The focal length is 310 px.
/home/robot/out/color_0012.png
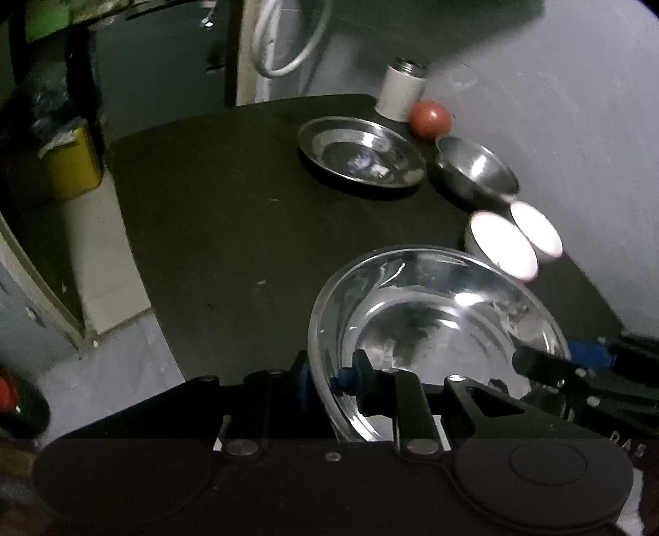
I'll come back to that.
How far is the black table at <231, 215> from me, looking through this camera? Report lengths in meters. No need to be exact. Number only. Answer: 0.27
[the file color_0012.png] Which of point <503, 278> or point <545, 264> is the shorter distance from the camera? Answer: point <503, 278>
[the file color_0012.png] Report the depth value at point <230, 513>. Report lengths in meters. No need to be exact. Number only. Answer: 0.04
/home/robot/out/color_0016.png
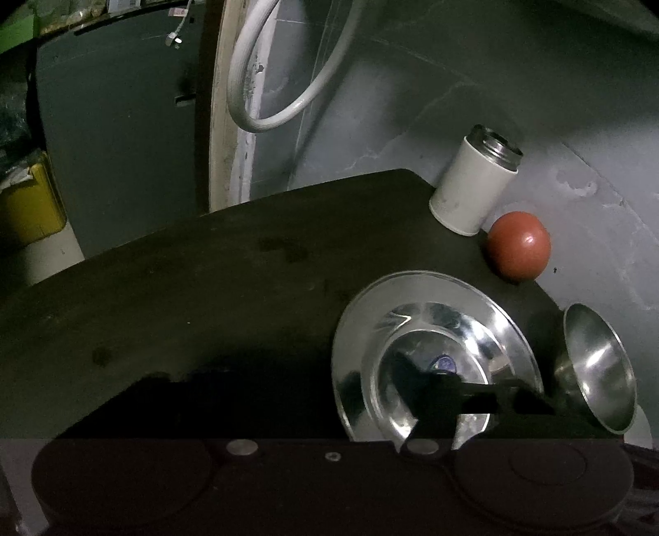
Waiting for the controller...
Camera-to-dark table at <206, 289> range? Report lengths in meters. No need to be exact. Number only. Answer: 0.19
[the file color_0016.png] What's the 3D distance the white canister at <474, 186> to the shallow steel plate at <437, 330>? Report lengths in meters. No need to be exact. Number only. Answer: 0.16
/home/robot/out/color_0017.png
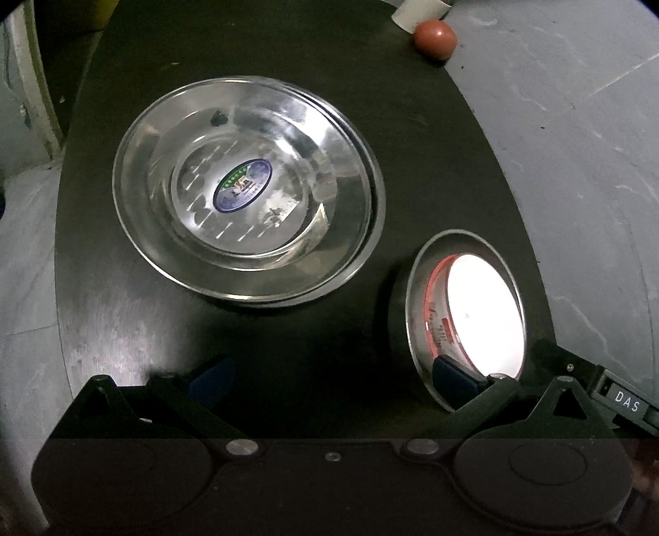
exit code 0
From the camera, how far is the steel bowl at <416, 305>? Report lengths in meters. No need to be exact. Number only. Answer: 0.16
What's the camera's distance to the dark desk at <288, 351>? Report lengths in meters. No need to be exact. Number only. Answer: 0.18
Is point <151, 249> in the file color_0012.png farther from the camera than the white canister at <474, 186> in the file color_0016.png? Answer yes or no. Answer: no
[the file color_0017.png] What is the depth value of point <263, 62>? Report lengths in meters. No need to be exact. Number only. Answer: 0.23
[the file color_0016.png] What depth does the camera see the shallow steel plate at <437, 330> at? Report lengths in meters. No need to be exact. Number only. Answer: 0.19
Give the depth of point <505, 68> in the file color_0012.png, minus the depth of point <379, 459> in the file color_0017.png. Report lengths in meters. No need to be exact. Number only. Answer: 0.27
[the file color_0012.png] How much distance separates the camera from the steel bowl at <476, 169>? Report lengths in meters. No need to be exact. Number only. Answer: 0.37
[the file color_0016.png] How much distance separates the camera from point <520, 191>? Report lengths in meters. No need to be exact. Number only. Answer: 0.28
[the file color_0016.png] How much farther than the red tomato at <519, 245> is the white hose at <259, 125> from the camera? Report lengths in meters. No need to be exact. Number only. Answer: 0.10
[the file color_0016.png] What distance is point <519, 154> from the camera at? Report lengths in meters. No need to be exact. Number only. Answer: 0.24
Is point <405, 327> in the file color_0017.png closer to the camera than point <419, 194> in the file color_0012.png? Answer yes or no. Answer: yes
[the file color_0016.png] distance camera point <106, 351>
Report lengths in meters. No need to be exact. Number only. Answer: 0.14
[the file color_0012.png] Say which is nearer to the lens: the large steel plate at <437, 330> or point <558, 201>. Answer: large steel plate at <437, 330>
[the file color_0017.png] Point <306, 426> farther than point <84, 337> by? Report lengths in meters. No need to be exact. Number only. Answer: 0.04
